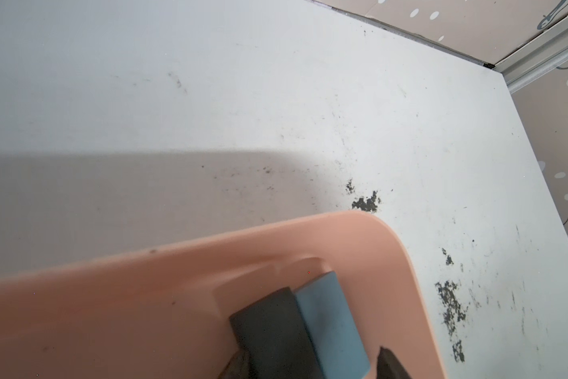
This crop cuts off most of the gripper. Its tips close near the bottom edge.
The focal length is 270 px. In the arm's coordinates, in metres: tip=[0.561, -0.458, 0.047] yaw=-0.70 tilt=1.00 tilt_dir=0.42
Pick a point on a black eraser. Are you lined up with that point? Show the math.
Black eraser: pixel (282, 357)
Where the gripper would land, going straight down: (297, 359)
Gap right in the image: about -0.006 m
Gap up in the image: about 0.001 m
Image right, in the arm's axes = (cos(yaw), sin(yaw)) = (cos(-0.70), sin(-0.70)) = (0.765, -0.644)
Image up, in the arm's axes = (-sin(yaw), cos(yaw)) = (0.644, 0.765)
Move = gap right * image right + gap up * image up = -0.006 * (0.765, -0.644) + 0.001 * (0.644, 0.765) = (-0.004, 0.005) m
New position = tip + move = (0.561, -0.458) + (-0.004, 0.005) = (0.557, -0.453) m
Distance to move = sqrt((-0.004)^2 + 0.005^2) = 0.006 m
Lined up (within 0.02 m)? 0.006 < 0.02, so yes
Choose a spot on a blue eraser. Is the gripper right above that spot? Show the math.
Blue eraser: pixel (330, 327)
Where the gripper would land, going straight down: (297, 359)
Gap right in the image: about 0.014 m
Gap up in the image: about 0.011 m
Image right, in the arm's axes = (cos(yaw), sin(yaw)) = (cos(-0.70), sin(-0.70)) = (0.765, -0.644)
Image up, in the arm's axes = (-sin(yaw), cos(yaw)) = (0.644, 0.765)
Move = gap right * image right + gap up * image up = 0.014 * (0.765, -0.644) + 0.011 * (0.644, 0.765) = (0.018, -0.001) m
New position = tip + move = (0.561, -0.458) + (0.018, -0.001) = (0.579, -0.459) m
Distance to move = sqrt(0.018^2 + (-0.001)^2) = 0.018 m
Lined up (within 0.02 m)? 0.018 < 0.02, so yes
